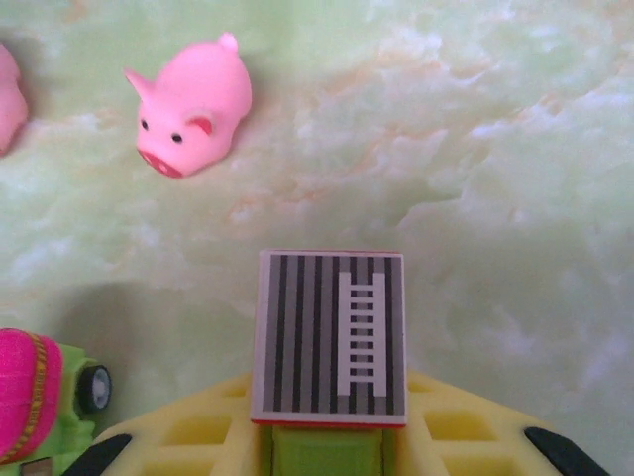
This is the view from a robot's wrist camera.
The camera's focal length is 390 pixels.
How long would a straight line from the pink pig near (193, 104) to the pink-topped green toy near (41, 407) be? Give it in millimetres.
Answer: approximately 91mm
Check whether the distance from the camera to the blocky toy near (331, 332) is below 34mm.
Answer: no
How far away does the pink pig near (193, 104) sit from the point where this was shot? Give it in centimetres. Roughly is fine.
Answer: approximately 12cm
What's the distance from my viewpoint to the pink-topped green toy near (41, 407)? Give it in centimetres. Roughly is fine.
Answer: approximately 9cm
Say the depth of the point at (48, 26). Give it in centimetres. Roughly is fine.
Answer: approximately 16cm
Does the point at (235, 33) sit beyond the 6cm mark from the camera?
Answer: yes
